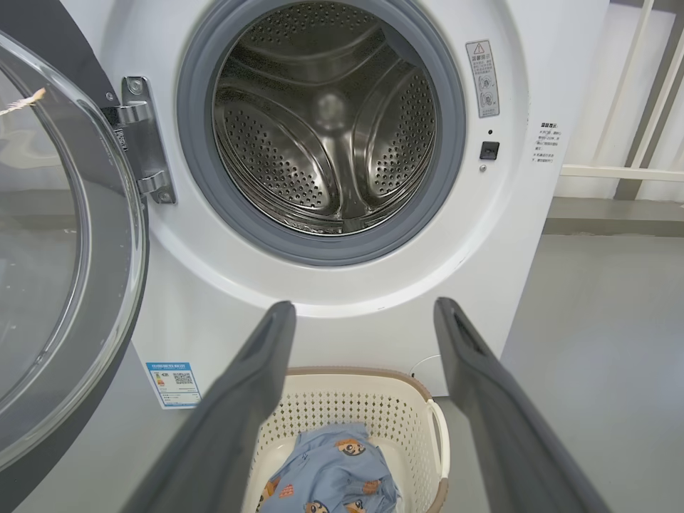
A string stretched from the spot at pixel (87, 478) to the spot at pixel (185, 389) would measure 17.3 cm.
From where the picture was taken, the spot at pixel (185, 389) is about 57.9 cm away.
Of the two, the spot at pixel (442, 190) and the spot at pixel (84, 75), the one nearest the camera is the spot at pixel (84, 75).
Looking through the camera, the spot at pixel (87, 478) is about 52.9 cm away.
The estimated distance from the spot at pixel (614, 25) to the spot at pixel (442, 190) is 116.1 cm.
